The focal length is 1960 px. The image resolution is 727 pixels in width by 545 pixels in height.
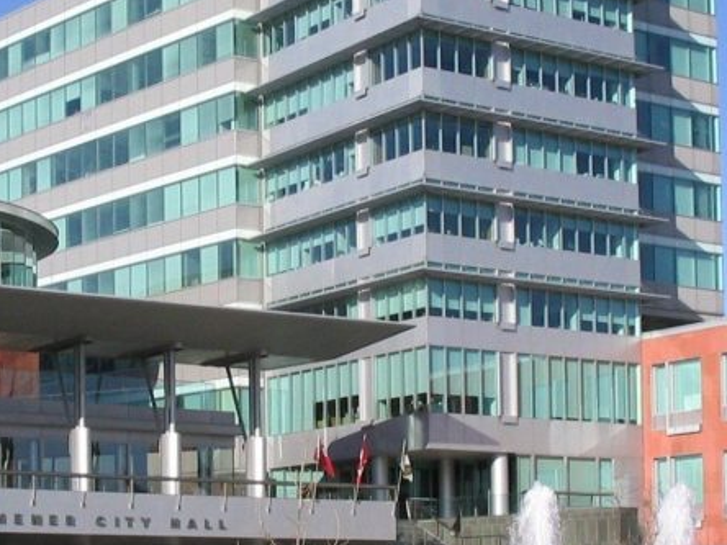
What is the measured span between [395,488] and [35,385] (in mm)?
13280

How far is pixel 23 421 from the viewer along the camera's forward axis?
68.2 m

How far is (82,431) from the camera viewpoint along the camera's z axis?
6373 cm

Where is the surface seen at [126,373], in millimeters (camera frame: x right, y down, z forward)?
(-8904, 3821, 73624)

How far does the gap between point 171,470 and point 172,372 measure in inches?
131

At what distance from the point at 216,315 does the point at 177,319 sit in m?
1.28

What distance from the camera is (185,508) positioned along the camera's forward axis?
62922mm

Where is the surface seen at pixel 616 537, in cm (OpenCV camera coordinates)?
(818, 859, 6399)

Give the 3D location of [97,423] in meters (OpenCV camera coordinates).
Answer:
(-9.60, 5.44, 70.53)

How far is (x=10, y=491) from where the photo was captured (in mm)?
59062

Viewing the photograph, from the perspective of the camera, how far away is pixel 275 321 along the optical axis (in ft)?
212

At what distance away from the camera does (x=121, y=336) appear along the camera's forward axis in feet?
211

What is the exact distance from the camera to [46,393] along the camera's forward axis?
69646mm

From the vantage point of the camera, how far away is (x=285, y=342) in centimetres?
6744

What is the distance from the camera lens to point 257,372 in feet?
225
